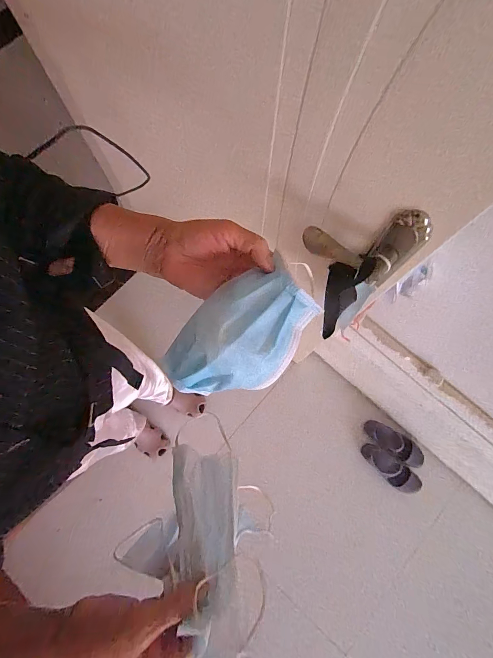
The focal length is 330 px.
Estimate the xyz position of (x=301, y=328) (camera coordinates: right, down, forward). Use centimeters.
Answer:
(5.3, -0.1, 31.6)

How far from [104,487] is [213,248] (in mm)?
1093

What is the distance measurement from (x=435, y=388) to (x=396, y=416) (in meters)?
0.39

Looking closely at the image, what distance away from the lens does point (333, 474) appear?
1.30 metres

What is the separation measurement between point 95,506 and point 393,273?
1099mm

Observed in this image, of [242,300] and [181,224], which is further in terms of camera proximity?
[181,224]

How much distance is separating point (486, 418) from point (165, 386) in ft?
3.11

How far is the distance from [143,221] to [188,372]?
158mm

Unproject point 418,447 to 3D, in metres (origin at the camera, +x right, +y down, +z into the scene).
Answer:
(0.648, 0.446, 1.231)

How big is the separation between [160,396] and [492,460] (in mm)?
1087

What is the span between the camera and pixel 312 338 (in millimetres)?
1121

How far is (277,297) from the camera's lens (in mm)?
289

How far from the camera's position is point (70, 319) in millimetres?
461

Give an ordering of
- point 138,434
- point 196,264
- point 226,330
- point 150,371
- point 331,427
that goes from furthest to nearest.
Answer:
1. point 331,427
2. point 138,434
3. point 150,371
4. point 196,264
5. point 226,330

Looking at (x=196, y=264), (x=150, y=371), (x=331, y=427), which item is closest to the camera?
(x=196, y=264)

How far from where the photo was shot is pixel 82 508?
101.9 centimetres

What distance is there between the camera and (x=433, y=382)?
0.89 m

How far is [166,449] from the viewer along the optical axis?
4.037 feet

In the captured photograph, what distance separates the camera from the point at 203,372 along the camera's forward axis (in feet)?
0.99

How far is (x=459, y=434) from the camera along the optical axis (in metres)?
1.03

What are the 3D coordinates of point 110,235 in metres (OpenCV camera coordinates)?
(-0.134, -0.092, 0.322)

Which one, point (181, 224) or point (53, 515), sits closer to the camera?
point (181, 224)

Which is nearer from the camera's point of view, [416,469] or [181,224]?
[181,224]
